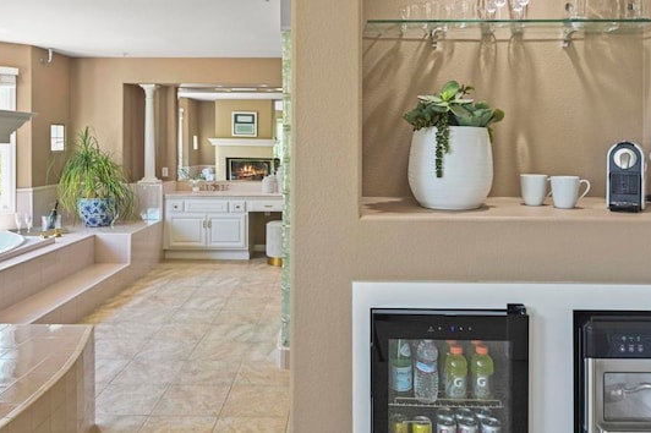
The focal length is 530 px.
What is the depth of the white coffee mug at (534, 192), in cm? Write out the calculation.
Endpoints: (534, 173), (534, 206)
True size ≈ 10.0 cm
Size in the image = 206 − 173 = 33 px
Distance from the camera = focal length × true size ÷ size in the image = 530 × 10.0 ÷ 33 = 160.6 cm
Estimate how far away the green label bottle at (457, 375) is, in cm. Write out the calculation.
Endpoints: (455, 344), (455, 399)
True size ≈ 14.2 cm
Size in the image = 399 − 344 = 55 px
Distance from the camera = focal length × true size ÷ size in the image = 530 × 14.2 ÷ 55 = 136.8 cm
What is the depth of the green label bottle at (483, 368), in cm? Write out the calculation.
Endpoints: (482, 344), (482, 399)
True size ≈ 14.2 cm
Size in the image = 399 − 344 = 55 px
Distance from the camera = focal length × true size ÷ size in the image = 530 × 14.2 ÷ 55 = 136.8 cm
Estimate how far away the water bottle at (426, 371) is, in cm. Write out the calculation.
Endpoints: (426, 339), (426, 403)
True size ≈ 16.4 cm
Size in the image = 403 − 339 = 64 px
Distance from the camera = focal length × true size ÷ size in the image = 530 × 16.4 ÷ 64 = 135.8 cm
